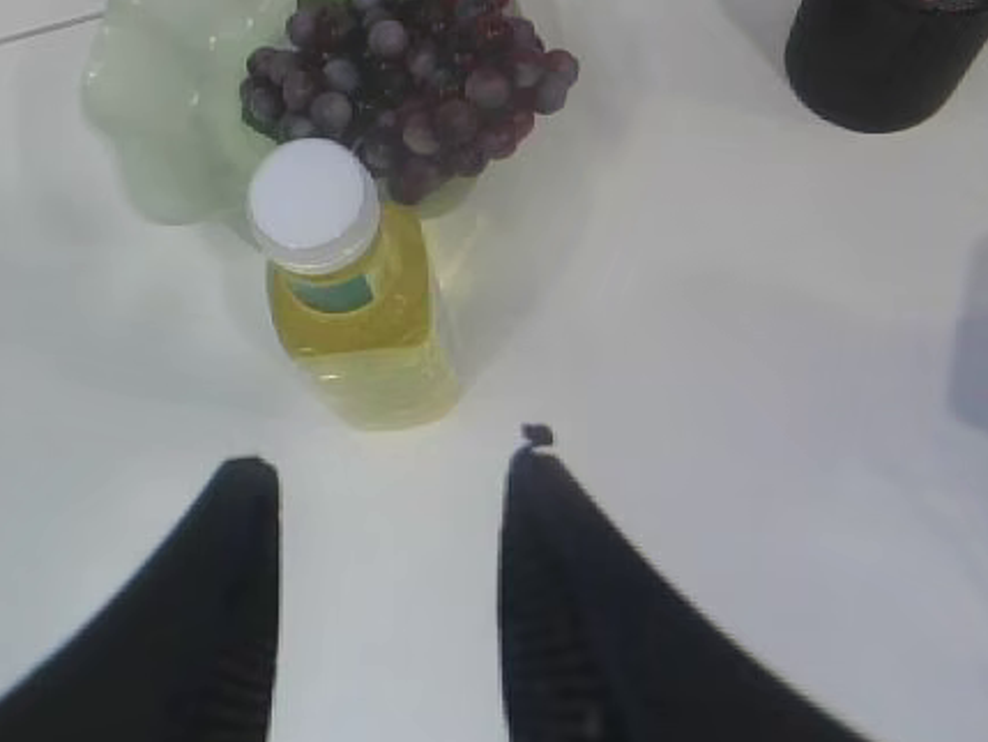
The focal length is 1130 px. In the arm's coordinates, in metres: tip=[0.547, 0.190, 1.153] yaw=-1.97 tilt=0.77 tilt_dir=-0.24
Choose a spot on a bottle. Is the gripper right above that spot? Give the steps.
Bottle: pixel (355, 300)
Spot straight below the gripper: (510, 677)
Error right in the picture ≈ -0.045 m
Error up in the picture ≈ 0.116 m
Picture right, in the arm's axes = (cos(yaw), sin(yaw)) = (cos(-1.97), sin(-1.97)) = (-0.389, -0.921)
Picture up, in the arm's axes = (-sin(yaw), cos(yaw)) = (0.921, -0.389)
Move = error right · picture right + error up · picture up = -0.045 · (-0.389, -0.921) + 0.116 · (0.921, -0.389) = (0.124, -0.004) m
New position = tip + move = (0.547, 0.190) + (0.124, -0.004) = (0.671, 0.186) m
Distance to move = √(0.124² + (-0.004)²) = 0.124 m
Lined up (within 0.02 m)? 0.124 ≥ 0.02, so no
